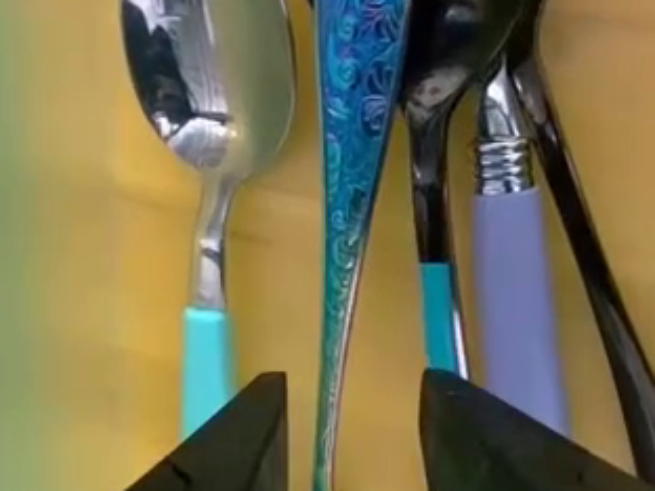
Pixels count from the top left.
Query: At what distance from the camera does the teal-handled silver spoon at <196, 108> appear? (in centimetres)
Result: Maybe 13.3 centimetres.
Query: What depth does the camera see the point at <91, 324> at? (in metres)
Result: About 0.175 metres.
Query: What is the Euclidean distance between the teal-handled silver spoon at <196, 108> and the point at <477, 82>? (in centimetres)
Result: Looks like 5.2 centimetres.
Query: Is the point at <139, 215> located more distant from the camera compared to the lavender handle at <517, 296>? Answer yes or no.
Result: Yes
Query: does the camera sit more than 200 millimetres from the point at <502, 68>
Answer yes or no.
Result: No
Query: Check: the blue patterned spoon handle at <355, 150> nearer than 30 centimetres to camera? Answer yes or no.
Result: Yes
